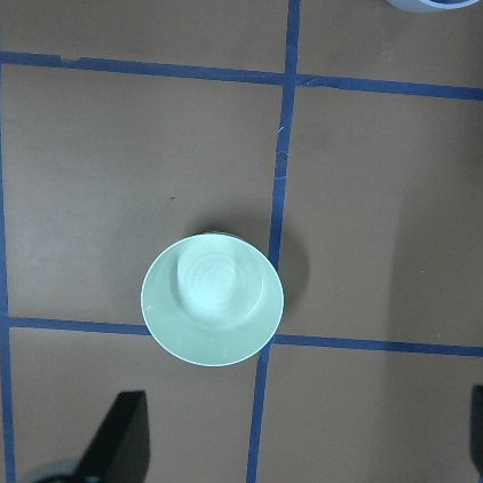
<question>Locate the mint bowl with one point. (Use "not visible" if it's out of view.)</question>
<answer>(213, 301)</answer>
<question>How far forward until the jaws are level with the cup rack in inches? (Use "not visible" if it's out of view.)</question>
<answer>not visible</answer>
